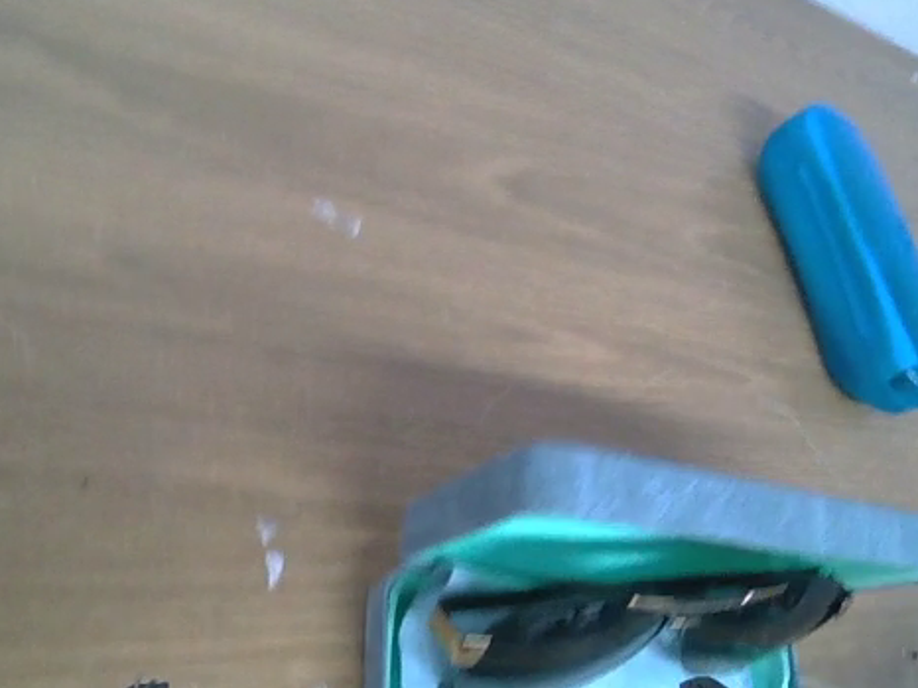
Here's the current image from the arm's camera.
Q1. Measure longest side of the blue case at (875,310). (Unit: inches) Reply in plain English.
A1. The physical length of the blue case at (875,310) comes to roughly 6.0 inches.

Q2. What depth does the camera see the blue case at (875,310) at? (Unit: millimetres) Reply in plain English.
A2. The estimated depth of the blue case at (875,310) from the camera is 348 millimetres.

